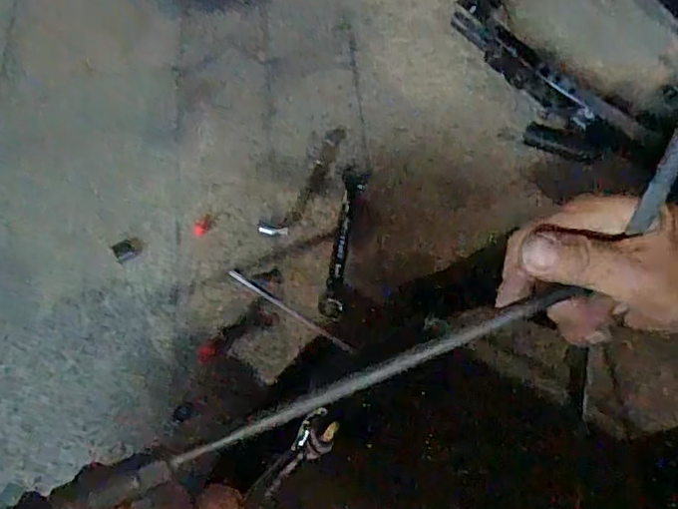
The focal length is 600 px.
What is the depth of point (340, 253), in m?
0.605
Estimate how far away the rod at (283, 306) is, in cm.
57.0
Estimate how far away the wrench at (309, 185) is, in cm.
63.4
